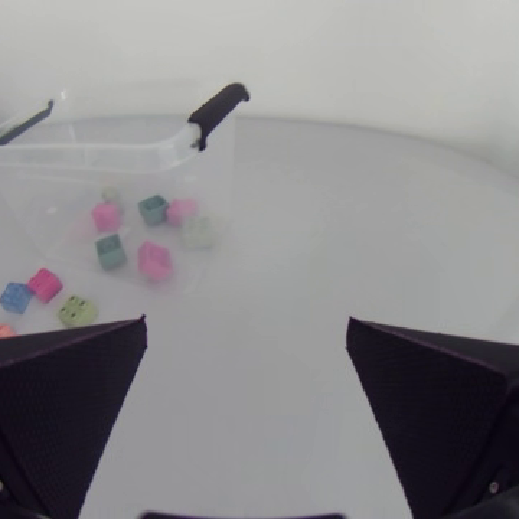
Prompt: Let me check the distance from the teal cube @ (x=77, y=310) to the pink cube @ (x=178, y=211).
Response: Roughly 15.6 centimetres

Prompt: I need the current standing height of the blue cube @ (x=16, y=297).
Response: Roughly 1.9 centimetres

